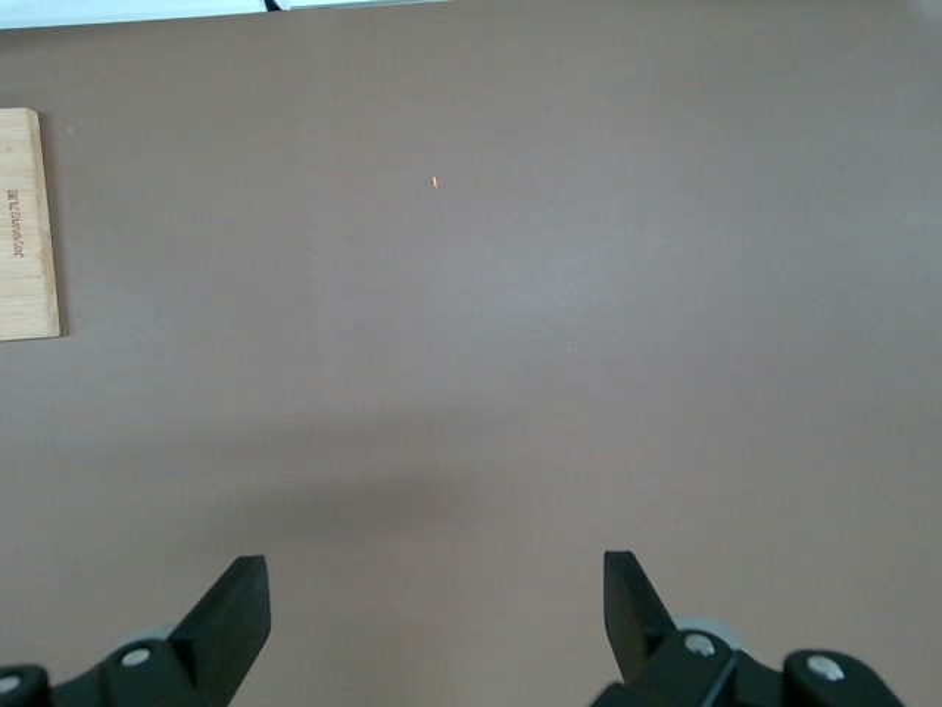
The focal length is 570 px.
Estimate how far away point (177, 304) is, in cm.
60.9
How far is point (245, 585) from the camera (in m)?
0.13
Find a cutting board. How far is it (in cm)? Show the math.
Position in the image: (27, 276)
Endpoints: (30, 111), (30, 338)
Apparent size = 338 - 111 = 227 px
Physical size ≈ 23.8 cm
Distance from the camera = focal length · physical size / apparent size = 570 · 23.8 / 227 = 59.8 cm
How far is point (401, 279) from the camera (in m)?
0.61
